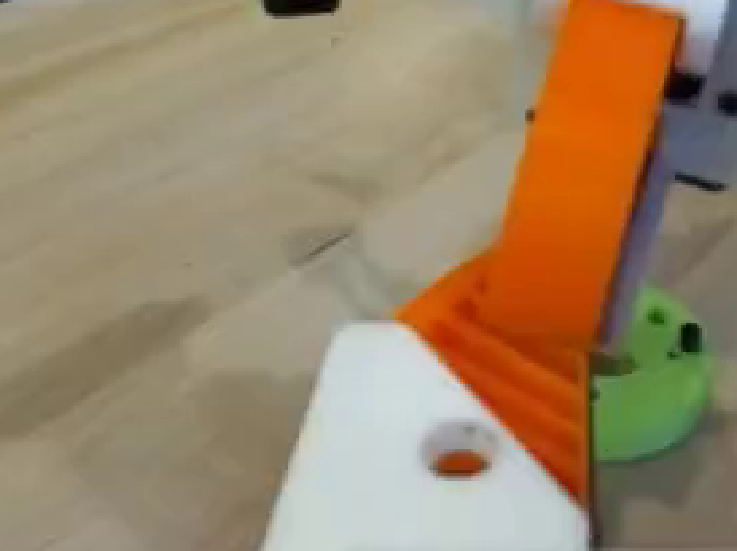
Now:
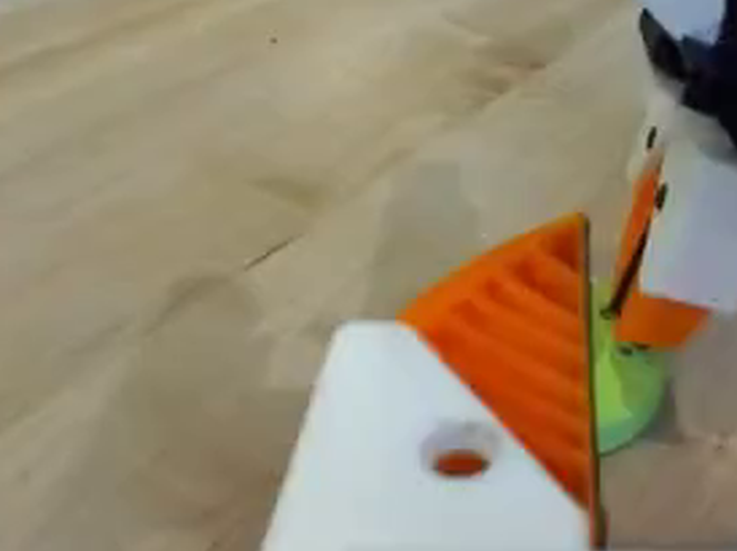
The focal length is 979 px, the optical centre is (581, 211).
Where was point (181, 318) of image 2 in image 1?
[239, 306]
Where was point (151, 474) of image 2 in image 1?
[207, 456]
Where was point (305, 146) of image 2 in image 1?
[362, 143]
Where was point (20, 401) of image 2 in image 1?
[84, 380]
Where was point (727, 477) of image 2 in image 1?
out of view
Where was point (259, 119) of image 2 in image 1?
[318, 115]
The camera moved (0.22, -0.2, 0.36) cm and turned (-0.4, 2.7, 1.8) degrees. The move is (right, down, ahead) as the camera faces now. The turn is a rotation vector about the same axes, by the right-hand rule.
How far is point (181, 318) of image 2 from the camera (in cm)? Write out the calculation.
Match in image 1: (239, 306)
Lens distortion: small
Corrected for the turn = (239, 306) rotated by (0.4, -2.7, -1.8) degrees = (190, 312)
Shift in x = 190 - 181 = 9 px, too small to triangulate
Depth by eye ≈ 39.4 cm
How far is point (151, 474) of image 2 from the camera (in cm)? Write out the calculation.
Match in image 1: (207, 456)
Lens distortion: small
Corrected for the turn = (207, 456) rotated by (0.4, -2.7, -1.8) degrees = (162, 466)
Shift in x = 162 - 151 = 11 px
Pixels from centre = 162 - 581 = -419 px
Depth = (focal length × move right - pixels from centre × move ahead) / shift = (979 × 0.22 - (-419) × 0.36) / 11 = (215.38 - (-150.84)) / 11 = 366.22 / 11 = 33.3 cm
